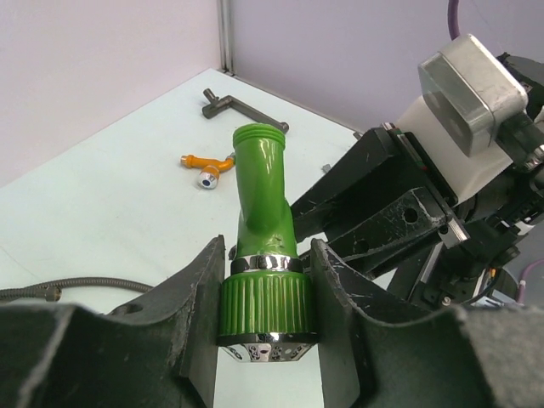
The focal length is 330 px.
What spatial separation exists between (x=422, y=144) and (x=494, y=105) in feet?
0.181

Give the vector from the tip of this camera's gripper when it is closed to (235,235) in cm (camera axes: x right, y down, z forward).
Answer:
(-6.9, 3.5, 45.1)

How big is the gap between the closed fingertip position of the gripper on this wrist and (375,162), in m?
0.077

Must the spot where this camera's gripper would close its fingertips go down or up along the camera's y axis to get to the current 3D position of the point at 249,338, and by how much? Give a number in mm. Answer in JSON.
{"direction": "down", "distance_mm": 21}

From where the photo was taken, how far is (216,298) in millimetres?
83

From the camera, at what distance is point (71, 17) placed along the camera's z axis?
597 mm

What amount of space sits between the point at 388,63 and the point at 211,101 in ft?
1.385

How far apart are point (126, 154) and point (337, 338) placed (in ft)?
2.497

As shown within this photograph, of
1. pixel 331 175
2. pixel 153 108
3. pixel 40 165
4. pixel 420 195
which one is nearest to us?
pixel 420 195

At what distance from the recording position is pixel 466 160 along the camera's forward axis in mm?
165

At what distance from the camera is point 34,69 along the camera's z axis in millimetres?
587

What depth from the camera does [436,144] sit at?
17.7 centimetres

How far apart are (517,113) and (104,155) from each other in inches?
29.26

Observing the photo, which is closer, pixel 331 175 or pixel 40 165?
pixel 331 175

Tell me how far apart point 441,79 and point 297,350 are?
0.127m

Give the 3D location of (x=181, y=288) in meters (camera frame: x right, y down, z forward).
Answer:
(-0.025, 0.022, 0.089)

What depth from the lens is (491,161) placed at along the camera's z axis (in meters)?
0.158

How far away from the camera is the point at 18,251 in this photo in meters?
0.554

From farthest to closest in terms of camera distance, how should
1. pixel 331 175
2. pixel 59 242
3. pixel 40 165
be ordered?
pixel 40 165, pixel 59 242, pixel 331 175

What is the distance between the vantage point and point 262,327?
0.342 feet

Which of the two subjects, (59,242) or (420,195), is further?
(59,242)

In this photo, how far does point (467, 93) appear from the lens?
0.132 meters

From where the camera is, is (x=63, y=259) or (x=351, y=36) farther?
(x=351, y=36)

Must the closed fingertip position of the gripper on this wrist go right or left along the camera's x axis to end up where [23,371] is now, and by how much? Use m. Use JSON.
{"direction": "left", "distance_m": 0.021}

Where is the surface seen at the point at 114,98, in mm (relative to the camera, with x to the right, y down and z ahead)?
(-365, -247, 749)

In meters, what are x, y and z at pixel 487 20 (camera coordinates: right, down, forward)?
(0.386, -0.337, 0.597)

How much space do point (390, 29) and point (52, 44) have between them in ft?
2.162
